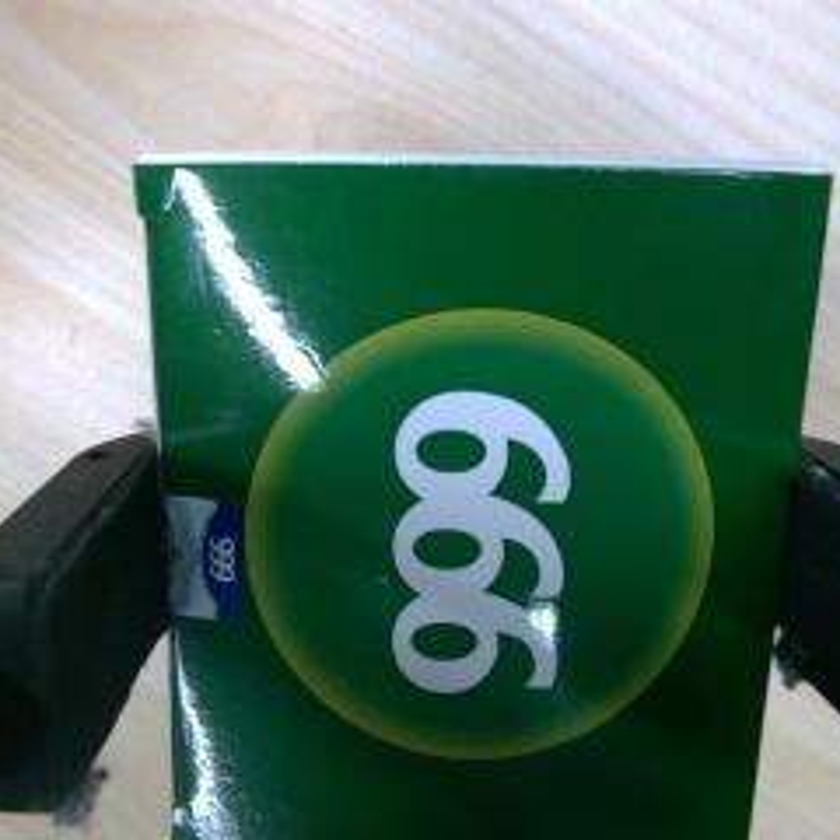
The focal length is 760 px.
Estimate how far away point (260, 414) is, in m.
0.086
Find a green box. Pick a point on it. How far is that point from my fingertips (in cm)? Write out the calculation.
Where the fingertips would meet: pixel (454, 463), depth ≈ 11.2 cm
Green box: pixel (481, 344), depth ≈ 8.3 cm
Forward = object depth − fingertip depth = 8.3 − 11.2 = -2.9 cm
Right of the fingertips ≈ 0.1 cm
Down from the fingertips ≈ -1.5 cm
Total distance = √(forward² + right² + down²) = √((-2.9)² + 0.1² + (-1.5)²) = 3.3 cm
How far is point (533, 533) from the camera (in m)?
0.087
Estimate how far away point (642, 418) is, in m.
0.084
